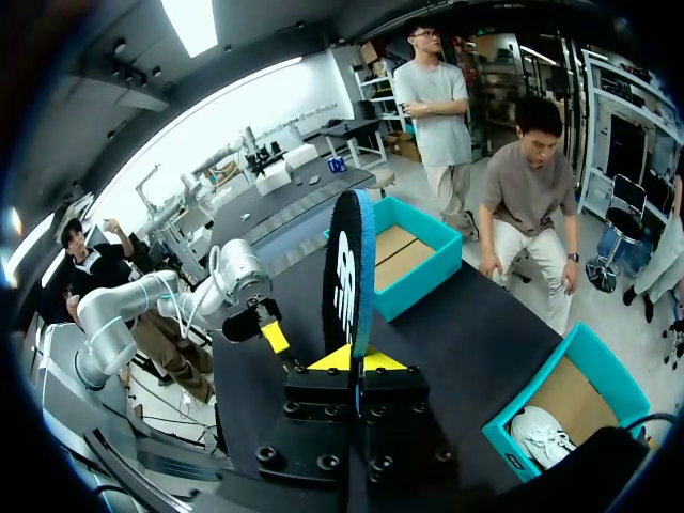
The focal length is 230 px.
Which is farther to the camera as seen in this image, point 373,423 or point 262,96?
point 262,96

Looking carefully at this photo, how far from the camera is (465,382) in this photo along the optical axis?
1.439 feet

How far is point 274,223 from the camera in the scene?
4.366ft

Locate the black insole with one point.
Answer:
(350, 277)

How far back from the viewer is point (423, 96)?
997 millimetres

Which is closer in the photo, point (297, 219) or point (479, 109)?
point (297, 219)

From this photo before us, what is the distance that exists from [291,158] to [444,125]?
166.6cm

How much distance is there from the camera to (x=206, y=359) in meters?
1.496

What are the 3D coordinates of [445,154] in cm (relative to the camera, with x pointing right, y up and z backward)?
(52.1, 65.7, -117.5)

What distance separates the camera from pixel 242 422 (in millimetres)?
490

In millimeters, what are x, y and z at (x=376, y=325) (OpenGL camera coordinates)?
(51, -181, -632)

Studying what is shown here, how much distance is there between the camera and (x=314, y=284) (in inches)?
32.53

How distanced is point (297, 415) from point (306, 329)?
0.664 m

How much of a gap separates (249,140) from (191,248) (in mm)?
1683

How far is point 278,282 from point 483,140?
3534mm

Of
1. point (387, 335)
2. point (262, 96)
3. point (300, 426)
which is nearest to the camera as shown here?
point (300, 426)

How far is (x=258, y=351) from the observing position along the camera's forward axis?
67.7 cm

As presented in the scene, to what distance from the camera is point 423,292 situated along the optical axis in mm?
635
